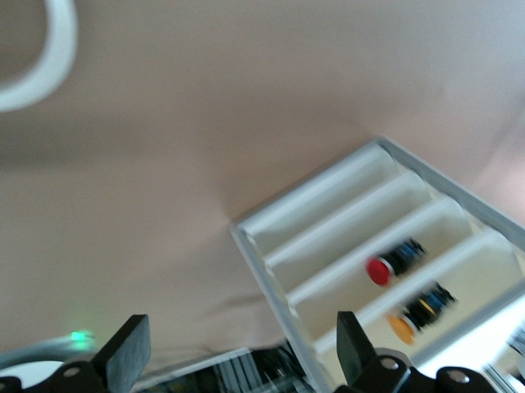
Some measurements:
Compared with the white curved plastic strip, which side edge of the frame is the red-capped button @ column 378, row 270 farther from, left or right?
[A] right [B] left
-> B
Taking the top-left corner as the origin, which would have the minimum y pixel coordinate, the red-capped button @ column 378, row 270 or the white curved plastic strip?
[A] the white curved plastic strip [B] the red-capped button
-> A
To make the red-capped button @ column 378, row 270 bump the white curved plastic strip by a sideways shove, should the shove go leftward or rightward, as the camera sees it?
[A] rightward [B] leftward
-> B
